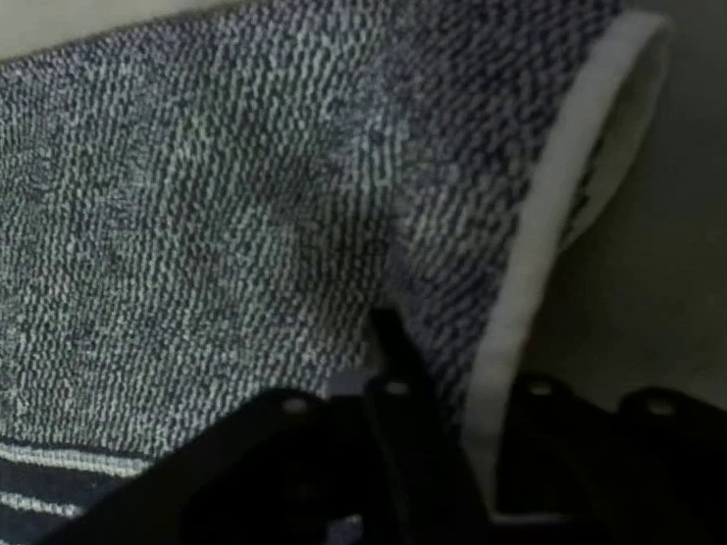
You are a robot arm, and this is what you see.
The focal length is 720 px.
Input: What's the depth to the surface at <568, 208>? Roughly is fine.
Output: 6 inches.
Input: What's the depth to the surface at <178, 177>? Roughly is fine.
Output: 8 inches.
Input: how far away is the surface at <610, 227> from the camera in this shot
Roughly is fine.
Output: 7 inches.
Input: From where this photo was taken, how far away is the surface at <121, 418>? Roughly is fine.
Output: 9 inches.
